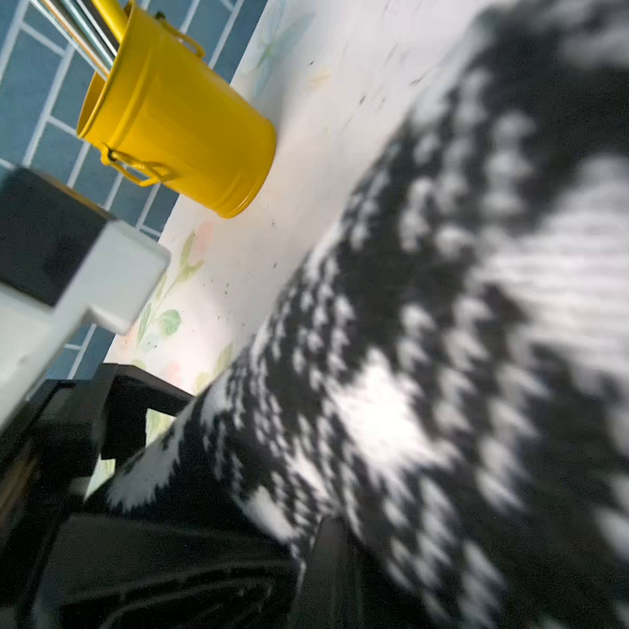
jaw tip to the yellow pencil cup near <182, 119> distance: 26.2 cm
